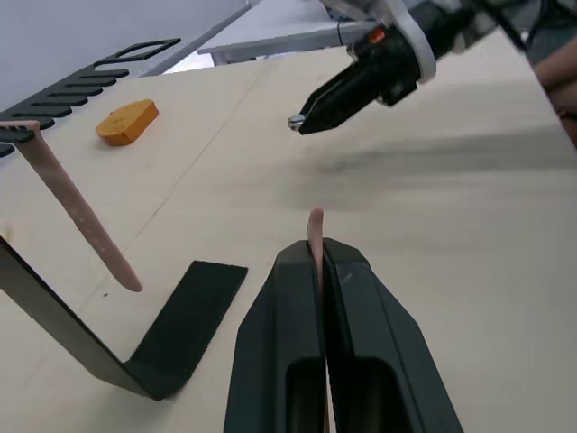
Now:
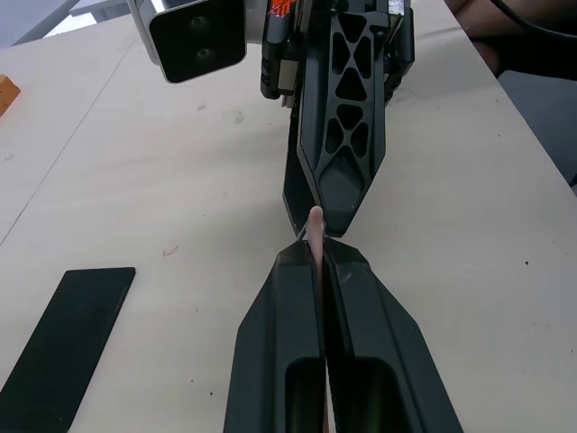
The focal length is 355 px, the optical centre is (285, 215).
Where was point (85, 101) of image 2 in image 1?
[210, 129]
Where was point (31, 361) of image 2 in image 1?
[164, 322]
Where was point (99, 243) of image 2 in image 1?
[218, 244]
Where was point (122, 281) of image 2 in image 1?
[236, 277]
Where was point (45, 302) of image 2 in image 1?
[174, 282]
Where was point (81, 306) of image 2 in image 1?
[203, 289]
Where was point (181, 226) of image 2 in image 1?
[287, 243]
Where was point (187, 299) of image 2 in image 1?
hidden
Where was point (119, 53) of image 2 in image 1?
[240, 93]
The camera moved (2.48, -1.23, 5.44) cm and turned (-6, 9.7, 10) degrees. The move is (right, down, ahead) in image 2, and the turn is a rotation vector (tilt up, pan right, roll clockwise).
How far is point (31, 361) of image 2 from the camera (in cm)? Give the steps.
Same point in image 1: (164, 322)
Lens distortion: small
With the camera's turn undone = (164, 322) rotated by (6, -9.7, -10) degrees = (116, 314)
Disparity in x = 116 - 31 = 85 px
Pixels from centre = 116 - 285 = -169 px
Depth = (focal length * move right - pixels from centre * move ahead) / disparity = (355 * 2.48 - (-169) * 5.44) / 85 = (880.4 - (-919.36)) / 85 = 1799.76 / 85 = 21.2 cm
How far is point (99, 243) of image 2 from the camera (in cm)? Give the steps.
Same point in image 1: (218, 244)
Lens distortion: small
With the camera's turn undone = (218, 244) rotated by (6, -9.7, -10) degrees = (157, 224)
Disparity in x = 157 - 99 = 58 px
Pixels from centre = 157 - 285 = -128 px
Depth = (focal length * move right - pixels from centre * move ahead) / disparity = (355 * 2.48 - (-128) * 5.44) / 58 = (880.4 - (-696.32)) / 58 = 1576.72 / 58 = 27.2 cm
